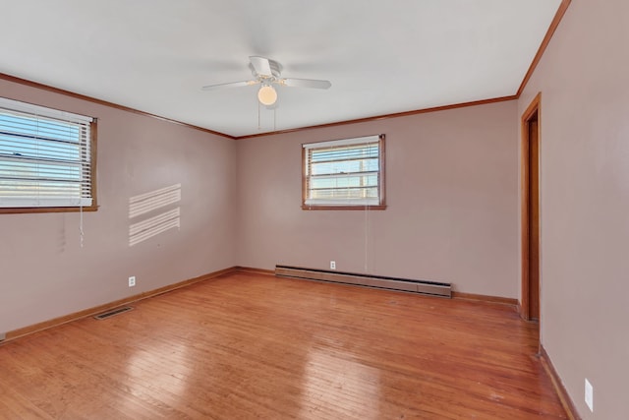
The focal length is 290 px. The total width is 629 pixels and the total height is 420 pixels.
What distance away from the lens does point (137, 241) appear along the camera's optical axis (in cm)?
395

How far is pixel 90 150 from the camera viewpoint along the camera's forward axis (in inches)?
136

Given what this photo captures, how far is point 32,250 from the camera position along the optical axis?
2.98 metres

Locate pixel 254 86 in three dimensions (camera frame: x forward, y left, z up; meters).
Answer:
(3.13, 0.64, 1.32)

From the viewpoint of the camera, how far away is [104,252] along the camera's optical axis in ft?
11.8

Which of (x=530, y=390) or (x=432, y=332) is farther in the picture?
(x=432, y=332)

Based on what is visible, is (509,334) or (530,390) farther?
(509,334)

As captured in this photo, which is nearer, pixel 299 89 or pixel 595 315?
pixel 595 315

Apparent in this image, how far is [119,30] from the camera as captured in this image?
212 cm

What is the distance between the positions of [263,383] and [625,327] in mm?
1994

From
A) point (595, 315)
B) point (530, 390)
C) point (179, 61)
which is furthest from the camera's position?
point (179, 61)

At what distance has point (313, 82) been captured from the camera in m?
2.46

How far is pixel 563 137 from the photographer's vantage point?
1921 mm

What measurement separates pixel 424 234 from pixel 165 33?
142 inches

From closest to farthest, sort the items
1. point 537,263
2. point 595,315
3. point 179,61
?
point 595,315 → point 179,61 → point 537,263

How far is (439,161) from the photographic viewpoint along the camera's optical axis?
3.95 m

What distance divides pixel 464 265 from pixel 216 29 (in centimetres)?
374

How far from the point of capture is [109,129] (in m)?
3.62

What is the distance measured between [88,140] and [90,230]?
3.47 feet

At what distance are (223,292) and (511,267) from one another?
3.80 meters

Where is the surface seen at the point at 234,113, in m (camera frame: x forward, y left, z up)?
(4.07, 1.11, 1.33)

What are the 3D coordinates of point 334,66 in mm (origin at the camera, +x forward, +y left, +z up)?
(2703, -185, 1316)

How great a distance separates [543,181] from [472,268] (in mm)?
1748
